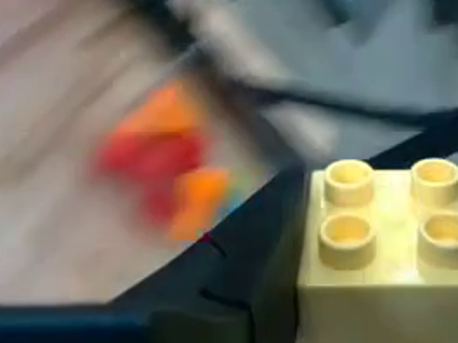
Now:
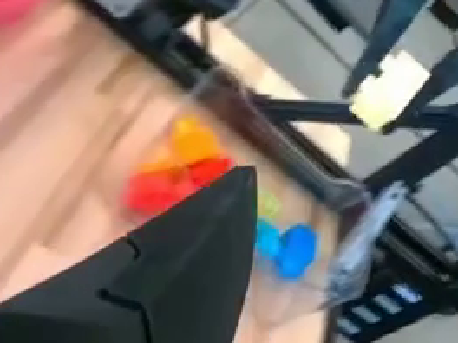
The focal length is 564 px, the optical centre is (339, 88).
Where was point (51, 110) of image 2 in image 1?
[31, 57]
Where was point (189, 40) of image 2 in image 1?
[176, 13]
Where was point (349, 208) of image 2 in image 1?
hidden
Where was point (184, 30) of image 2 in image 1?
[178, 0]
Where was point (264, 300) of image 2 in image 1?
hidden
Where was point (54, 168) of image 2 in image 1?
[26, 115]
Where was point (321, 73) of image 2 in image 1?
[309, 72]
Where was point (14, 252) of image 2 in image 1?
out of view
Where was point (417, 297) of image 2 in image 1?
hidden
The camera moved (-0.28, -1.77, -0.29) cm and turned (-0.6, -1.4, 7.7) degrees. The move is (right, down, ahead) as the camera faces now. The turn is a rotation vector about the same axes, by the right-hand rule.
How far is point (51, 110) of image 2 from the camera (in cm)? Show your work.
Same point in image 1: (31, 57)
Lens distortion: small
Without the rotation = (31, 57) rotated by (0.6, 1.4, -7.7) degrees = (47, 92)
Shift in y = 92 - 110 = -18 px
Pixels from centre = 92 - 88 = 4 px
Depth = (focal length × move down - pixels from centre × move ahead) / shift = (564 × (-1.77) - 4 × (-0.29)) / (-18) = (-998.28 - (-1.16)) / (-18) = -997.12 / (-18) = 55.4 cm
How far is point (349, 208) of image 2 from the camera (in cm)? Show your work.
Same point in image 1: hidden, so can't triangulate
Depth by eye ≈ 77.8 cm
